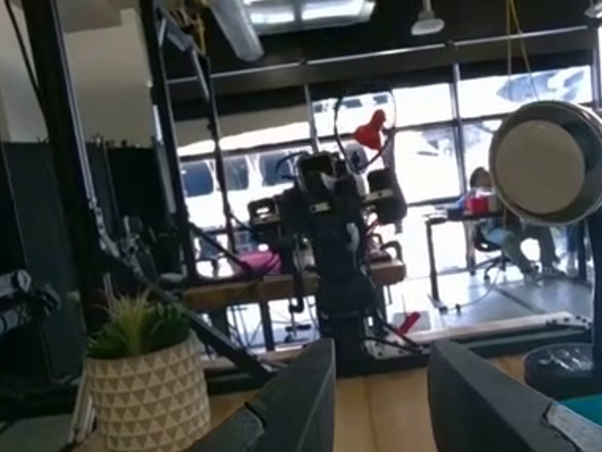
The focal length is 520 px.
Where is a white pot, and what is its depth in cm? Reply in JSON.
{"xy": [148, 389], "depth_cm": 57.3}
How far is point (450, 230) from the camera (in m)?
4.81
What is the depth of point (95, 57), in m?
4.00
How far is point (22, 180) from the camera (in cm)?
346.0
